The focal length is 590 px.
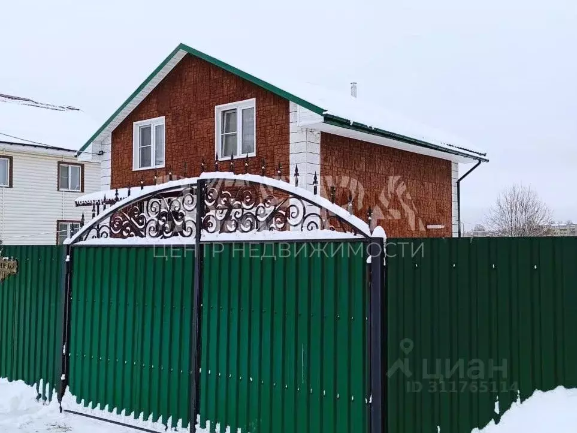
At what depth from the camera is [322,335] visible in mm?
4953

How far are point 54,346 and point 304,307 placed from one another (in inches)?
150

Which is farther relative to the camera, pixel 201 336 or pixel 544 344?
pixel 201 336

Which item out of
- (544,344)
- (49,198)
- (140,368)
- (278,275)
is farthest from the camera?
(49,198)

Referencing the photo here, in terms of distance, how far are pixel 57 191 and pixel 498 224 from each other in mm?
37512

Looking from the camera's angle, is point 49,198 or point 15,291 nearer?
point 15,291

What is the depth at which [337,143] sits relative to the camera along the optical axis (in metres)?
11.3

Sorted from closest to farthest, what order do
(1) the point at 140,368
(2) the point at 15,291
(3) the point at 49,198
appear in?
1. (1) the point at 140,368
2. (2) the point at 15,291
3. (3) the point at 49,198

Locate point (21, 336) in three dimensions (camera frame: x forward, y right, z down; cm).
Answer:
(782, -357, 160)

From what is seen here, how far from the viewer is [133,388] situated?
20.9 feet

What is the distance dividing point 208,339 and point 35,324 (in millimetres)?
3130

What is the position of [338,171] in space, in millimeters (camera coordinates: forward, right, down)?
(11305, 961, -874)

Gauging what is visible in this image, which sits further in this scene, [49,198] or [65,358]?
[49,198]

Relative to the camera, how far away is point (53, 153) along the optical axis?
22.2 m

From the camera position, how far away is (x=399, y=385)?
460 cm

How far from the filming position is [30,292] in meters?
7.73

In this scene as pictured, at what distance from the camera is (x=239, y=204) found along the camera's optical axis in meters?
5.62

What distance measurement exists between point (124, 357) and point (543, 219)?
4715 centimetres

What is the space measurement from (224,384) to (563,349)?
2.97m

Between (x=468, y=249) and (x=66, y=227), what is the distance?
21.2 metres

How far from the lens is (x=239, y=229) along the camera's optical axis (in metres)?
5.66

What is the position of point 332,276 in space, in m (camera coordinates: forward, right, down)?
(4.94, 0.37, 0.50)

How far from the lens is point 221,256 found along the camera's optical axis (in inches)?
226
